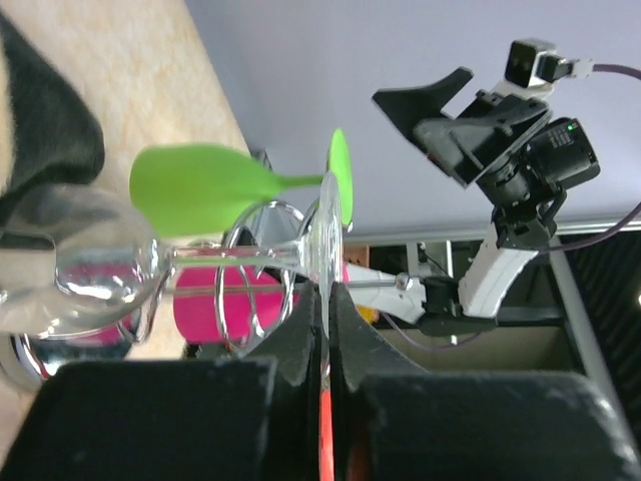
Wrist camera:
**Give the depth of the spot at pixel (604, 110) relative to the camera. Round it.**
approx. 71 centimeters

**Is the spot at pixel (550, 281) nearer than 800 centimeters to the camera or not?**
yep

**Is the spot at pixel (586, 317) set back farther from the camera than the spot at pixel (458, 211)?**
yep

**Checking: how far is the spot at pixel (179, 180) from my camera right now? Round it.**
approx. 31 centimeters

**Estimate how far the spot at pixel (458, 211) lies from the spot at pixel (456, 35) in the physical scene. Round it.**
approx. 42 centimeters

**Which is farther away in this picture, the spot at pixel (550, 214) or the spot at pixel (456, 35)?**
the spot at pixel (456, 35)

